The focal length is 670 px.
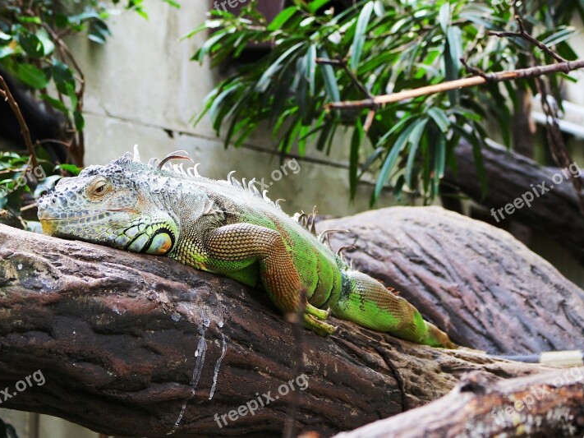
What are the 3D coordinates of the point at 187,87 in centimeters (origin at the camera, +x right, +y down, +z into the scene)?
(-126, -159, 804)

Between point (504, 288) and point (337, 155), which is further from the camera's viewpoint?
point (337, 155)

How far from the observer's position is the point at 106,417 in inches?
111

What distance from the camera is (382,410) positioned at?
3.71m

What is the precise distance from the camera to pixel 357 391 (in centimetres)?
360

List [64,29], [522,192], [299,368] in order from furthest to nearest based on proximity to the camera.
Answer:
[522,192] → [64,29] → [299,368]

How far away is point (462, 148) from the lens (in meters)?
9.01

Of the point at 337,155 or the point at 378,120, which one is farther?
the point at 337,155

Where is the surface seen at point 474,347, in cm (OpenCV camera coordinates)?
(148, 104, 544)

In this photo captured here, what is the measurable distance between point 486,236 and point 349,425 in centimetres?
327

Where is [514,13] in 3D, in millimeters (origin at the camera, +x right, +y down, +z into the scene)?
(1246, -1150, 3751)

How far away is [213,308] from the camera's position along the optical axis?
306 centimetres

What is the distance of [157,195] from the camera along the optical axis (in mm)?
3121

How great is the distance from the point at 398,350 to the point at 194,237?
1571 mm

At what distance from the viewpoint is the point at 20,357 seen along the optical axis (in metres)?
2.50

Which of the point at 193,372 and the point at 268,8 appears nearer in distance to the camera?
the point at 193,372

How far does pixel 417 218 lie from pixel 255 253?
11.7 feet

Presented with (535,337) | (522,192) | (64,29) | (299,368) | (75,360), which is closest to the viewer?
(299,368)

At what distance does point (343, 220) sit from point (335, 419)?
10.8 feet

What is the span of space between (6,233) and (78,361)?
22.8 inches

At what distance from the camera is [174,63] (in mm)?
7932

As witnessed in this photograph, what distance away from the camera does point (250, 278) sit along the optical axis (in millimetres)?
3379

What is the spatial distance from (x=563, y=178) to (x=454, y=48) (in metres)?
3.87
